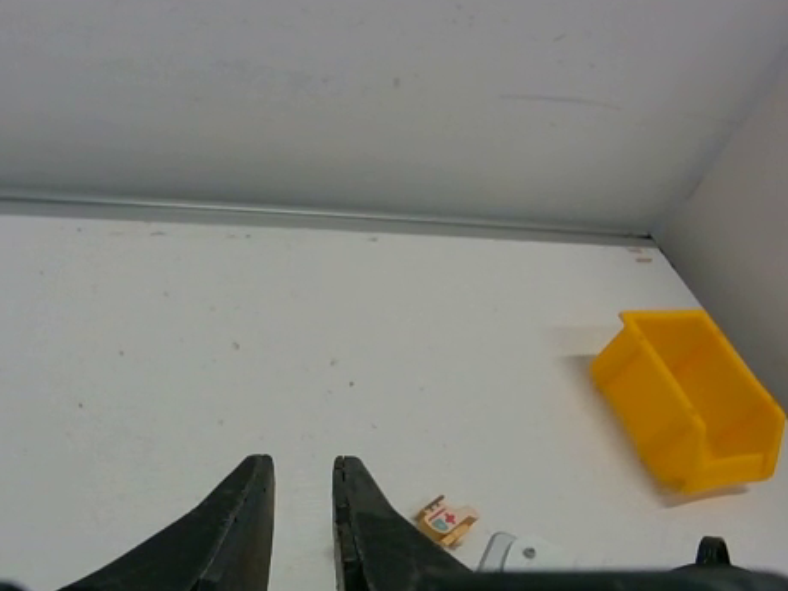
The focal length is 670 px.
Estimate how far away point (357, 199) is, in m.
0.741
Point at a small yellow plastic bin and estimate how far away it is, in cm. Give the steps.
Location: (674, 415)
Edge pixels: (624, 323), (746, 480)
Size in pixels = √((746 - 624)² + (480 - 323)²) = 199 px
Actual size ≈ 18.2 cm
Depth = focal length · actual size / size in pixels = 670 · 18.2 / 199 = 61.3 cm
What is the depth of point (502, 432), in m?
0.601
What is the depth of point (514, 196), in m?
0.803
